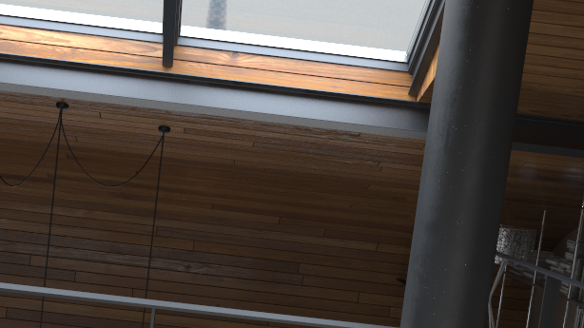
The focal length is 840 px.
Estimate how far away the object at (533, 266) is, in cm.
629.5
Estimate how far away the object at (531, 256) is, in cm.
629.0
